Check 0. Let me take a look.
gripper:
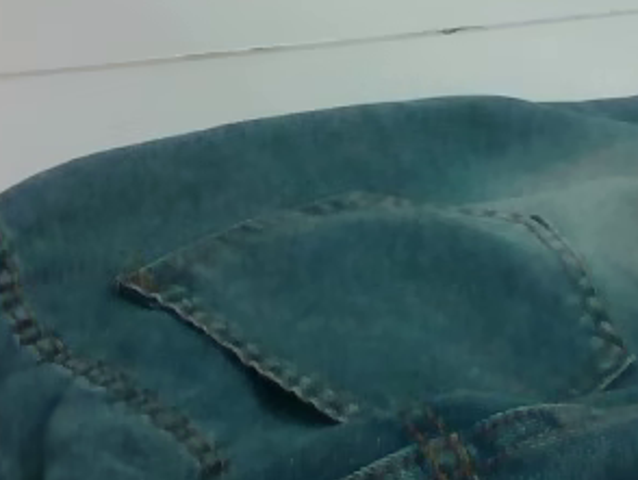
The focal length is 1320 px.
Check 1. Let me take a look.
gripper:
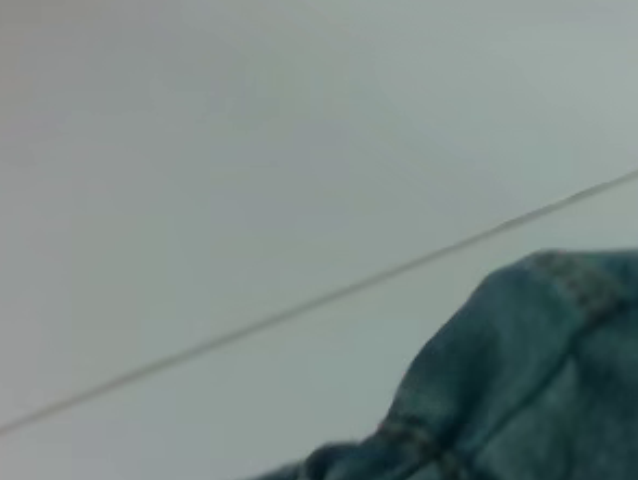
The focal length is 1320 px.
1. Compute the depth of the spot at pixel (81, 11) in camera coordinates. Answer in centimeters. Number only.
72.7
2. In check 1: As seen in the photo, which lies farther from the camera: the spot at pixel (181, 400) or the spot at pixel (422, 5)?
spot at pixel (422, 5)
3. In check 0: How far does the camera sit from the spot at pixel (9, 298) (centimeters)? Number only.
33.2
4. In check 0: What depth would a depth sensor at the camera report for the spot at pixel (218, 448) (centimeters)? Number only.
31.1
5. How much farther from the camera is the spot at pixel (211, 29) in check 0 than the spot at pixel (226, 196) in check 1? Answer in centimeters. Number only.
7.5
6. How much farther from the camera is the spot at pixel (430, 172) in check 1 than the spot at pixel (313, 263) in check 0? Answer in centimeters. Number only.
9.4
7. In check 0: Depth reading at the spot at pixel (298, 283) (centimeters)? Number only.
38.8
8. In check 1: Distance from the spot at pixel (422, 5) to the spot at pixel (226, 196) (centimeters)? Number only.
22.7
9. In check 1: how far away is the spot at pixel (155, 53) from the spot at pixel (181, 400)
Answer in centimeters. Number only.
31.0
